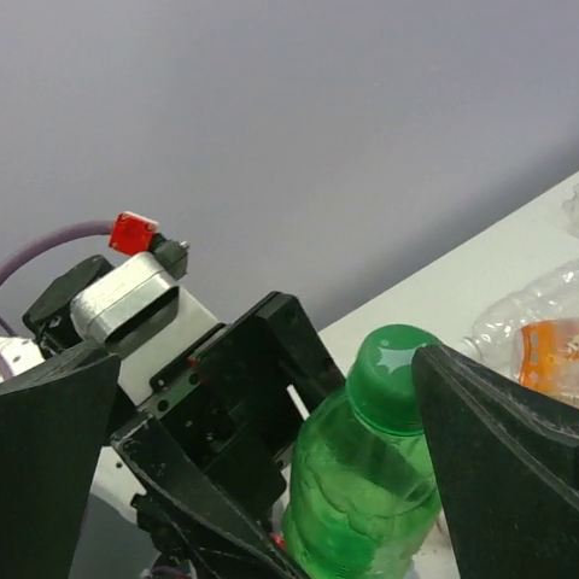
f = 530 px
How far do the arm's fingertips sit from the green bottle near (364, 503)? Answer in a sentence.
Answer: The gap between the jaw tips and the green bottle near (364, 503) is about 8 centimeters.
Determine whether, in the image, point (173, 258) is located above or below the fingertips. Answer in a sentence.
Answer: Point (173, 258) appears above the fingertips in the image.
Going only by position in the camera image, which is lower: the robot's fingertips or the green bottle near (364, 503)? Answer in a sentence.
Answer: In the camera image, the green bottle near (364, 503) appears lower than the robot's fingertips.
